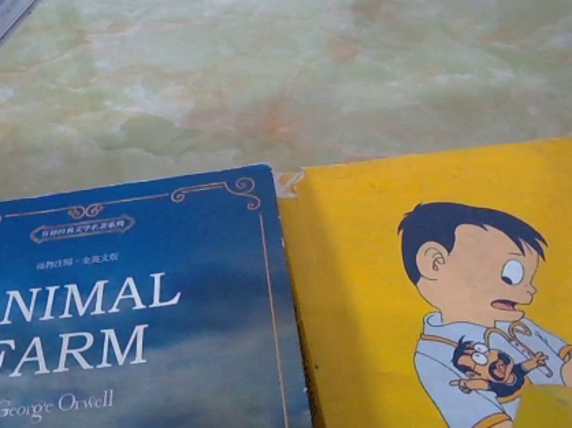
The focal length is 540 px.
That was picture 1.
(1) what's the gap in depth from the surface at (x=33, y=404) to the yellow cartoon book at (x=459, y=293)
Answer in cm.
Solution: Around 3.4 centimeters.
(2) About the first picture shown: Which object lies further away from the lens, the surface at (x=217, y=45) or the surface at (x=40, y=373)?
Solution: The surface at (x=217, y=45).
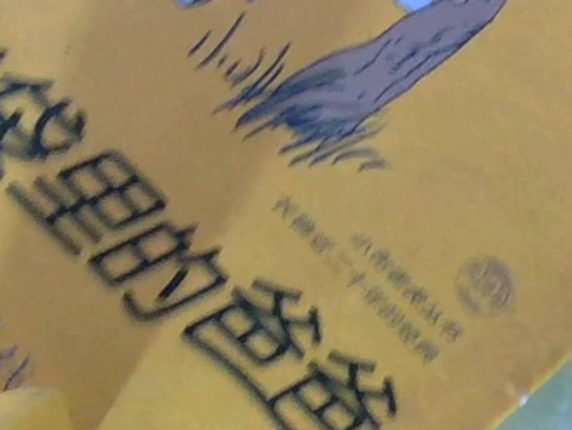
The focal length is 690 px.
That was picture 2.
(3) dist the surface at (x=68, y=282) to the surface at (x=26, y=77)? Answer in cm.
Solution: Around 3.1 centimeters.
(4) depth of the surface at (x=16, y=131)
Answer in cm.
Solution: Around 10.4 centimeters.
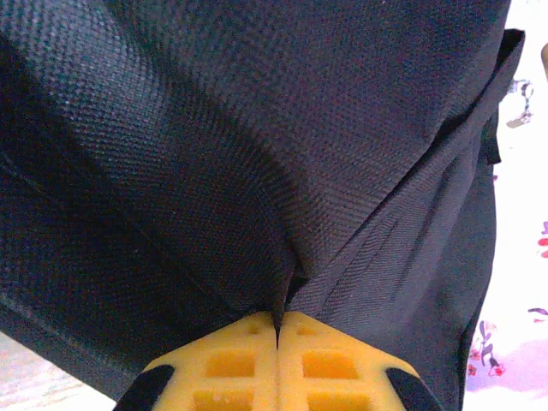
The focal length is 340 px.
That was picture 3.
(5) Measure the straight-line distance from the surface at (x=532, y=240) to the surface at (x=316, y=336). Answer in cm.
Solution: Around 72.6 centimeters.
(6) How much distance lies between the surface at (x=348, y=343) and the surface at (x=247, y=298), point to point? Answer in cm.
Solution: Around 3.6 centimeters.
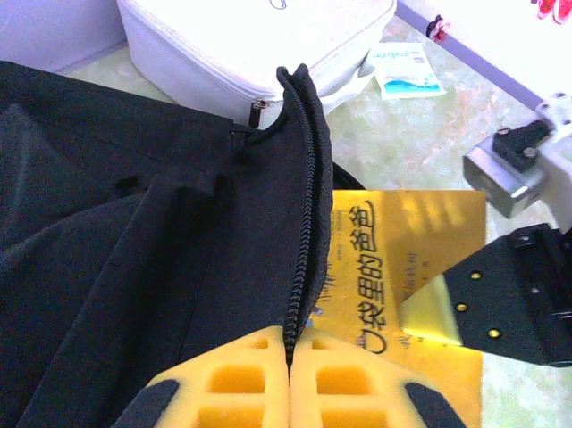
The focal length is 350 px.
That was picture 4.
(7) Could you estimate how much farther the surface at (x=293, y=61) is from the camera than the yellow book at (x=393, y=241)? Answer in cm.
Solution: Around 11.8 centimeters.
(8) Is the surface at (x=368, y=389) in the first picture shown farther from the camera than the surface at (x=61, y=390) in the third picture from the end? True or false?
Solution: True.
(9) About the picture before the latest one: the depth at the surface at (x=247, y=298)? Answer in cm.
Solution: Around 9.8 centimeters.
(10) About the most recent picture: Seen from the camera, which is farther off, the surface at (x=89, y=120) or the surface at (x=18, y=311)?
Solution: The surface at (x=89, y=120).
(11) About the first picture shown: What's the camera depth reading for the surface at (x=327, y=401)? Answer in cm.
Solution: Around 15.7 centimeters.
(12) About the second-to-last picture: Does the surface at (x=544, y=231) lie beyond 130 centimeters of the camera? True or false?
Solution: False.
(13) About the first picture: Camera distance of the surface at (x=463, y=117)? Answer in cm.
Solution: Around 25.9 centimeters.
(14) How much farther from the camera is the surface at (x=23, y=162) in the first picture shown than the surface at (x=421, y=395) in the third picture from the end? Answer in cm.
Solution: 13.4 centimeters.
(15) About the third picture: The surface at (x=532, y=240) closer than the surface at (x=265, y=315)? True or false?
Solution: False.
